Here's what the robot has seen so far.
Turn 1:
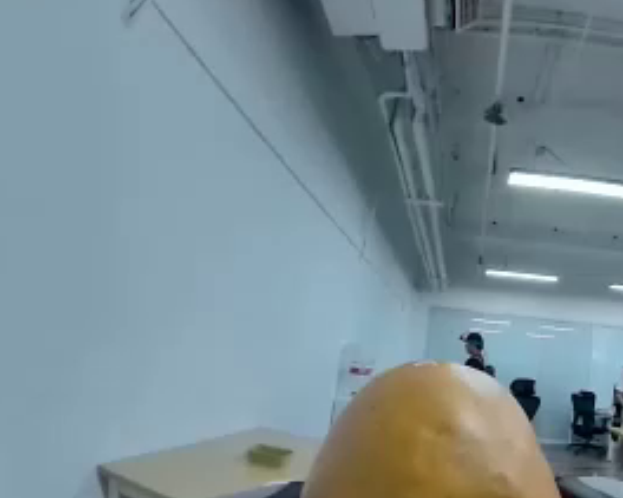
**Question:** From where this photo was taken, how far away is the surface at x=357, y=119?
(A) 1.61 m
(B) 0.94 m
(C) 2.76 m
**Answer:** C

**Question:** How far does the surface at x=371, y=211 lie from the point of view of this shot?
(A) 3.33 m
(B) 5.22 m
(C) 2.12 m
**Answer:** A

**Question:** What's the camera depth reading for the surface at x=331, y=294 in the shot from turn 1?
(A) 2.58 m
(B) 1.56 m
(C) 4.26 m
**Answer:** A

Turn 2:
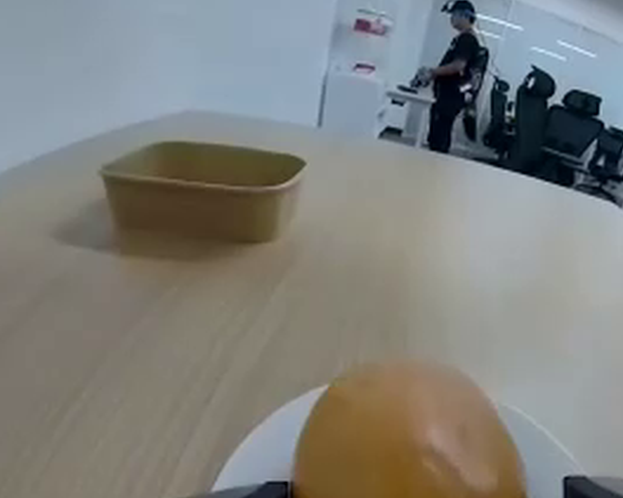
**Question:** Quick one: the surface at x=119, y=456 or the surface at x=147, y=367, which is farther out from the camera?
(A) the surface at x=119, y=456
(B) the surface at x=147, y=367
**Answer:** B

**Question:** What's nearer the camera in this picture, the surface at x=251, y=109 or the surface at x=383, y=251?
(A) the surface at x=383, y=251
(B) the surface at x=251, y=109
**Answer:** A

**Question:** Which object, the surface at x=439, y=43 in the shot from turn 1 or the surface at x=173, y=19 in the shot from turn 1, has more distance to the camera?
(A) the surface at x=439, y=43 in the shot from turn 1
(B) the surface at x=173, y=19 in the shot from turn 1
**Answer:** A

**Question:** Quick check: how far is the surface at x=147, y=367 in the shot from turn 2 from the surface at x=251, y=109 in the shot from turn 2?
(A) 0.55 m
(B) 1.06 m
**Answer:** B

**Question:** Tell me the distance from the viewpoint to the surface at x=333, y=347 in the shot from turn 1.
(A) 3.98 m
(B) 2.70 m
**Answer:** B

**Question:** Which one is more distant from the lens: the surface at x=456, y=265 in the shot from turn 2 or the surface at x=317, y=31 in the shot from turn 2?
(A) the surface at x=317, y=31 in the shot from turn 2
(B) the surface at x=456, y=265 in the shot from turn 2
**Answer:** A

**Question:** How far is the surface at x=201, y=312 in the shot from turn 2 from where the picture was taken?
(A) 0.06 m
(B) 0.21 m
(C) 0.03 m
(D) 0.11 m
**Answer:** B

